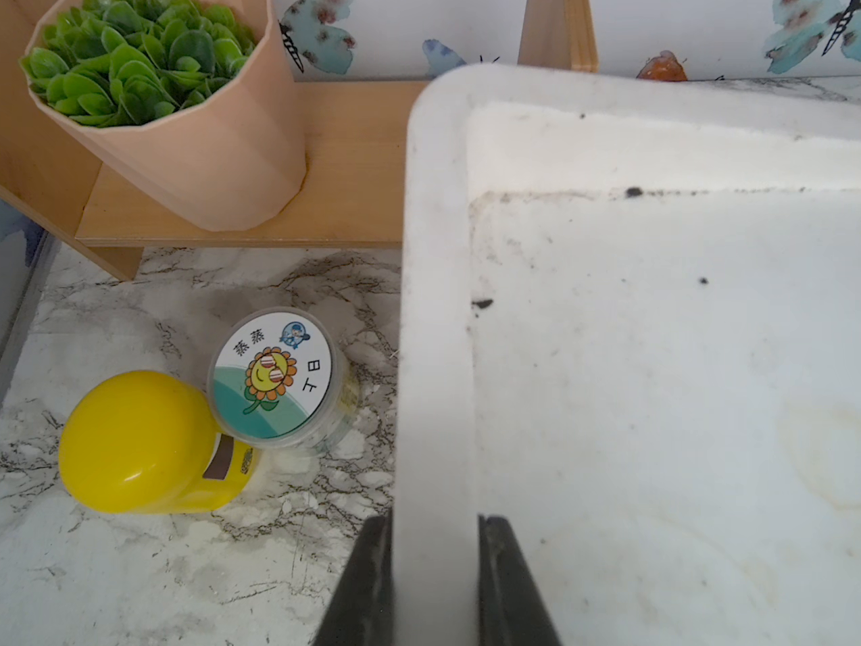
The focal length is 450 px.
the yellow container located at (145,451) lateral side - Left.
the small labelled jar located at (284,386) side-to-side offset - Left 8.7 cm.
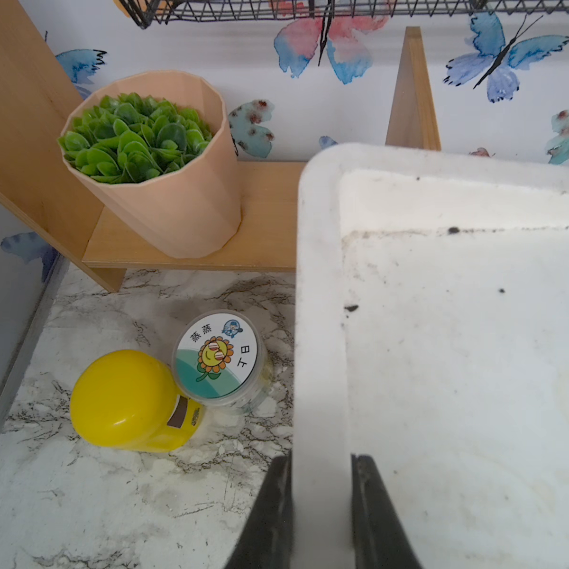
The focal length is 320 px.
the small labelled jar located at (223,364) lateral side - Left.
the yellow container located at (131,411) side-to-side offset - Left 14.3 cm.
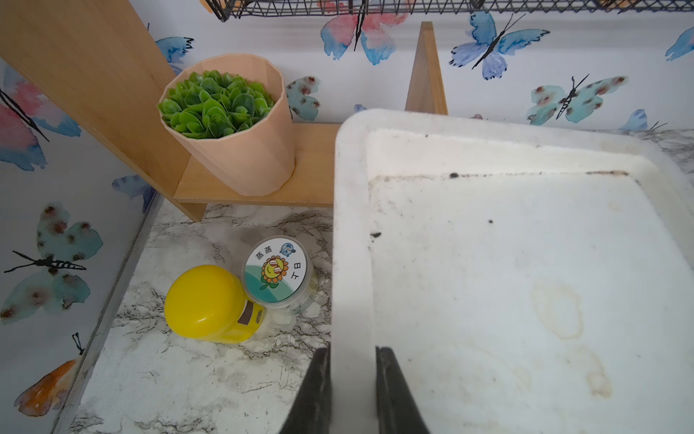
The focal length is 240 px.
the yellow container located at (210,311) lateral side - Left.
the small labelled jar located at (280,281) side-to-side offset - Left 8.0 cm.
